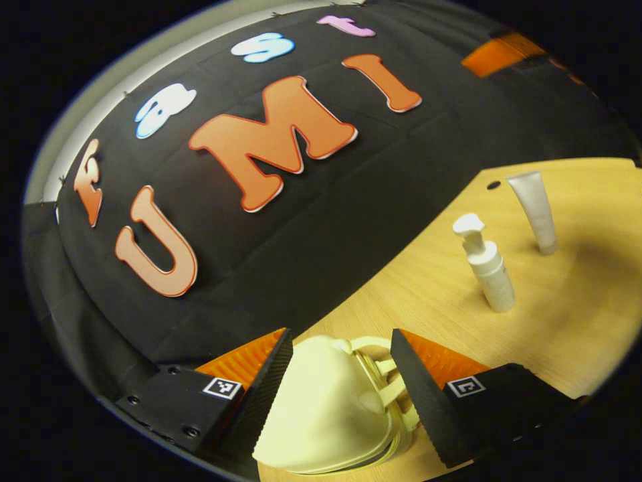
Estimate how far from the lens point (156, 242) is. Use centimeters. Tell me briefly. It's 49.7cm away.
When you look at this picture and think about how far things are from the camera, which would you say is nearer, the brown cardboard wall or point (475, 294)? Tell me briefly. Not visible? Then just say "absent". absent
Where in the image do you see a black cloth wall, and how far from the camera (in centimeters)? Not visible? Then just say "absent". (314, 254), 61.1cm
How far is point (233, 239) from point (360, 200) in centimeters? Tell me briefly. Roughly 37.7cm.
